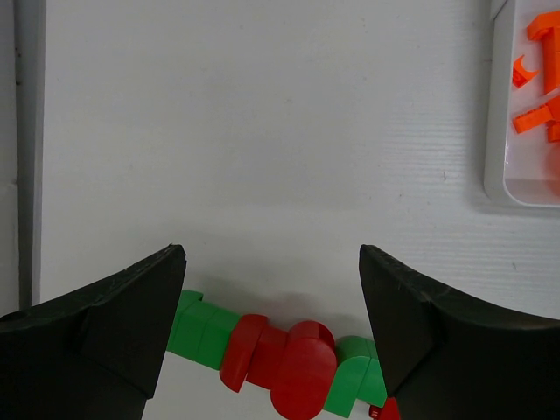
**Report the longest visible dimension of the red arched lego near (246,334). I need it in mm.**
57

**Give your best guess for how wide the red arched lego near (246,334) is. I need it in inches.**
0.7

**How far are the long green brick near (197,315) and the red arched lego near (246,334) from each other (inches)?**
1.5

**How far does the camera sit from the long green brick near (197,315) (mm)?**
249

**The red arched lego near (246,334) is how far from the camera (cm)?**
24.2

